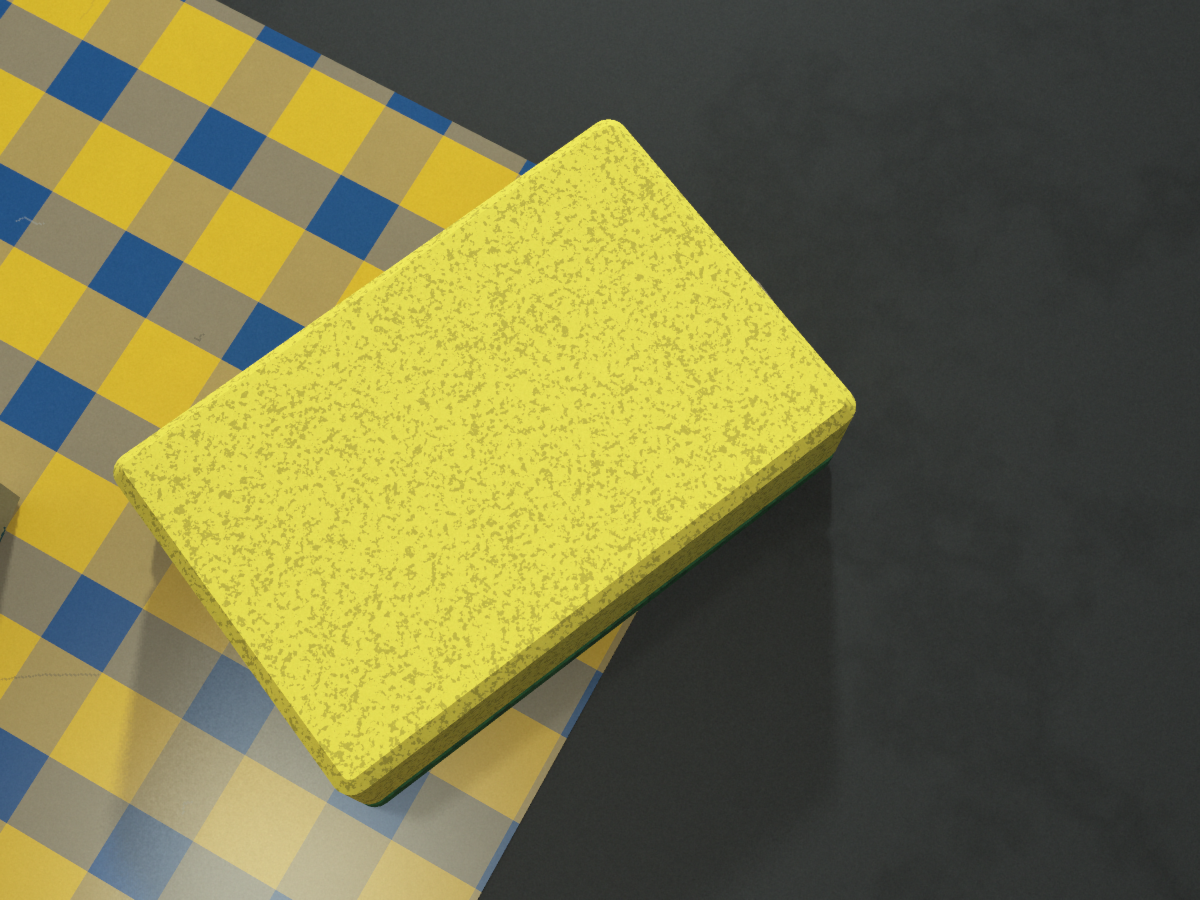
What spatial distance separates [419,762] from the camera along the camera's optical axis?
0.832 feet

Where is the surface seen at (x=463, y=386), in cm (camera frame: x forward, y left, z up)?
(25.5, 2.1, 1.0)

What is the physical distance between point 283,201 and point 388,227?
0.76 inches

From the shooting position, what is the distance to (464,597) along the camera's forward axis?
246mm

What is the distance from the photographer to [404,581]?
247mm

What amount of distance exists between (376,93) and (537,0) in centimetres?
3.5

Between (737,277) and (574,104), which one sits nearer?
(737,277)

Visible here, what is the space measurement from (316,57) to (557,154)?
0.06 metres

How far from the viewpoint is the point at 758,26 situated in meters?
0.31

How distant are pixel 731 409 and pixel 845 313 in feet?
0.15

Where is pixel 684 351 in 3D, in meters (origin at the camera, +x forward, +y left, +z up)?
(0.257, -0.013, 0.015)

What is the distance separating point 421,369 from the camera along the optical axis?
10.07 inches

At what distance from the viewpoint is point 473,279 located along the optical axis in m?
0.26

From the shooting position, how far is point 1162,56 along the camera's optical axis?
0.30 m

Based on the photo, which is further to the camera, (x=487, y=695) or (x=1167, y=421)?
(x=1167, y=421)

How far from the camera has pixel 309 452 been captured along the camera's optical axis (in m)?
0.25

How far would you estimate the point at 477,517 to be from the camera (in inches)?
9.83

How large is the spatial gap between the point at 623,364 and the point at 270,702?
80 millimetres

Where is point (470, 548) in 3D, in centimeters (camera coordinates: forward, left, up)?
(24.8, 1.9, -1.5)

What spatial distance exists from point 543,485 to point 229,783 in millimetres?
72
